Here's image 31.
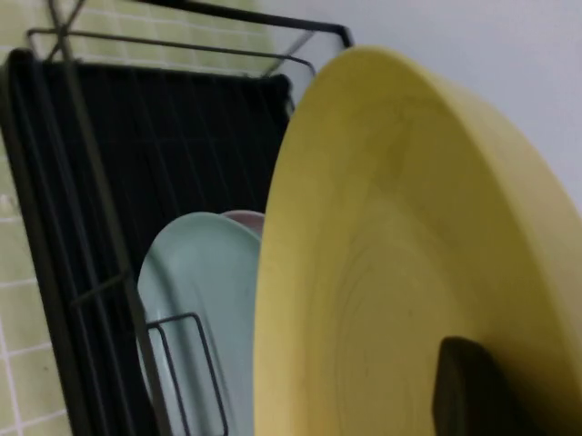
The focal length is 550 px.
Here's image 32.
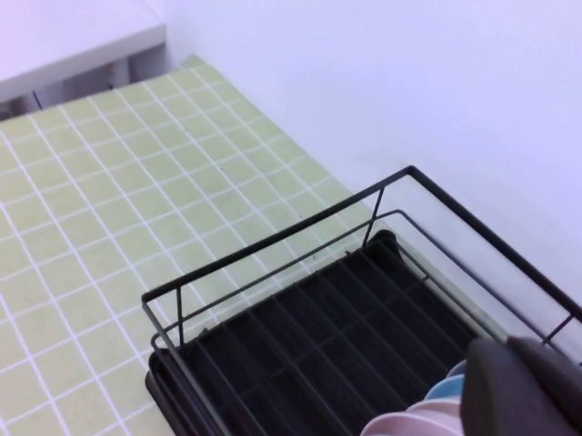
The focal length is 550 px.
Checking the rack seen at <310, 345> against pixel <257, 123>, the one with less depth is the rack seen at <310, 345>.
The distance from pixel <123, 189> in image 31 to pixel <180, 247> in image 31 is 128 millimeters.
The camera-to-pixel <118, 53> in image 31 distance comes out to 531 millimeters.
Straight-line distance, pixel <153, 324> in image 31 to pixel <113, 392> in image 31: 70 millimeters.
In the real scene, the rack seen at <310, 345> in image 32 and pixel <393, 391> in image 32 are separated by 89 millimeters, point to point.
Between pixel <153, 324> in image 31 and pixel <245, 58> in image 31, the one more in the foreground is pixel <153, 324> in image 31.
